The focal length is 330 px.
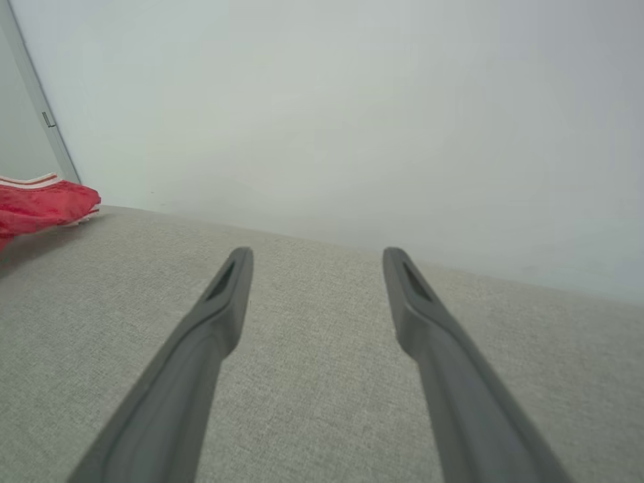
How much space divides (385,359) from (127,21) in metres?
0.703

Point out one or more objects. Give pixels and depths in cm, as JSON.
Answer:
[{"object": "wall", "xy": [389, 100], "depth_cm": 45.8}]

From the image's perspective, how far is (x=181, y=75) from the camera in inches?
22.36

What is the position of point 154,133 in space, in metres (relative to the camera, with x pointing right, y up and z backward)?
(-0.346, 0.223, -0.659)

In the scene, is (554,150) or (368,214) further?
(368,214)

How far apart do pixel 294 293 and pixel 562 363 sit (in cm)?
21.2

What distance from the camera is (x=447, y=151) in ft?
1.508

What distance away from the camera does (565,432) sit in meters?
0.187

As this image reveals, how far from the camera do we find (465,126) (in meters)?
0.437

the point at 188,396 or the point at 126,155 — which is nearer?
the point at 188,396

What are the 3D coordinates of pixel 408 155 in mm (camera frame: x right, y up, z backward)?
(126, 128, -483)

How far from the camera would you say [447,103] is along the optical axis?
433mm

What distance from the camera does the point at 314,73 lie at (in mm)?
479

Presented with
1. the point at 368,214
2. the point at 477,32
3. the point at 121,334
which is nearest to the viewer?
the point at 121,334

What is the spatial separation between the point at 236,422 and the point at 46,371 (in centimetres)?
15.2

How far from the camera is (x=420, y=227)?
1.731 feet

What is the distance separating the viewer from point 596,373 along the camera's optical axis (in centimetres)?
22.3

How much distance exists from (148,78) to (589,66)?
684mm
